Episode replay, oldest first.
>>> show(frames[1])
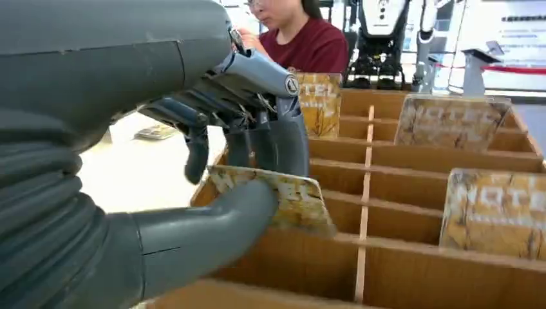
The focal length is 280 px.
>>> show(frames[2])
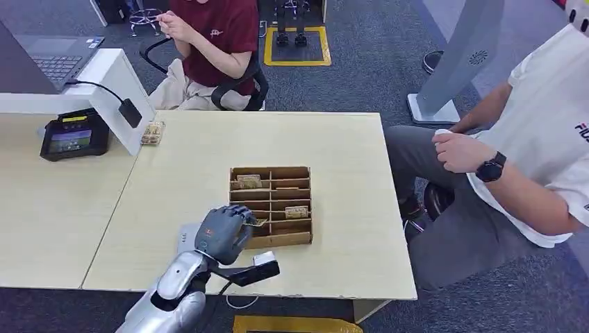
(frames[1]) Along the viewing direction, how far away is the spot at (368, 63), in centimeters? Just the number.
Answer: 184.7
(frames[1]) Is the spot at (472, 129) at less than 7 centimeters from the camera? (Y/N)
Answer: N
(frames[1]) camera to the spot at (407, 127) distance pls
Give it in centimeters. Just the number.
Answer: 17.3
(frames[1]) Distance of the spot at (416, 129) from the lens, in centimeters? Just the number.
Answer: 17.2
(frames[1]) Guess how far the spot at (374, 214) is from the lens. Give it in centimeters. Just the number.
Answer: 15.1
